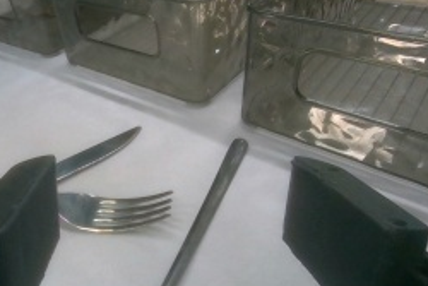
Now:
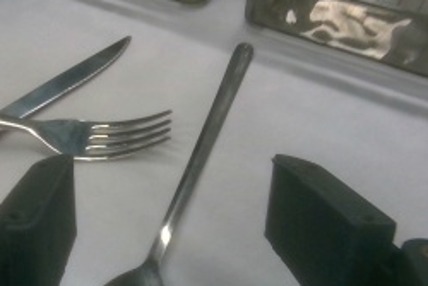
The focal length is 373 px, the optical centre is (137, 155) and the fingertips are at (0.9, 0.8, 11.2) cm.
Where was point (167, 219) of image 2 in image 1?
out of view
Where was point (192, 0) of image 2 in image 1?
[196, 100]
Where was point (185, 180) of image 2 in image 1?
[182, 255]
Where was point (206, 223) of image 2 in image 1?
out of view
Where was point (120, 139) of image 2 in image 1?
[125, 214]
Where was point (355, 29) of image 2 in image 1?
[336, 133]
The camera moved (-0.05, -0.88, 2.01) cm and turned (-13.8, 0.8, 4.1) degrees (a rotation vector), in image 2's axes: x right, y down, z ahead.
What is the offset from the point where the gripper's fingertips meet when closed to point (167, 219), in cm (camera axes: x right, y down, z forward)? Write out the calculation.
Same point in image 1: out of view, so can't triangulate
Depth by eye ≈ 15.8 cm
Right of the camera = (x − centre x) × depth ÷ focal length = (167 − 137) × 15.8 ÷ 373 = 1.3 cm
Down from the camera = (y − centre y) × depth ÷ focal length = (219 − 155) × 15.8 ÷ 373 = 2.7 cm
From the fingertips = (right, down, depth) − fingertips = (1.3, 2.7, 15.8) − (0.9, 0.8, 11.2) = (0.4, 1.9, 4.6) cm
Would closing now pinch that exact spot? no
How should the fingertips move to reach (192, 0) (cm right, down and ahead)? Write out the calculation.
Same point in image 1: (196, 100)
Lens distortion: small
Corrected for the turn = (196, 100) rotated by (13.8, -0.8, -4.1) degrees = (187, -1)
Disparity in x = 187 − 192 = -5 px, too small to triangulate
Depth by eye ≈ 23.0 cm
Right of the camera = (x − centre x) × depth ÷ focal length = (192 − 137) × 23.0 ÷ 373 = 3.4 cm
Down from the camera = (y − centre y) × depth ÷ focal length = (0 − 155) × 23.0 ÷ 373 = -9.6 cm
From the fingertips = (right, down, depth) − fingertips = (3.4, -9.6, 23.0) − (0.9, 0.8, 11.2) = (2.5, -10.4, 11.8) cm
Would closing now pinch that exact spot? no
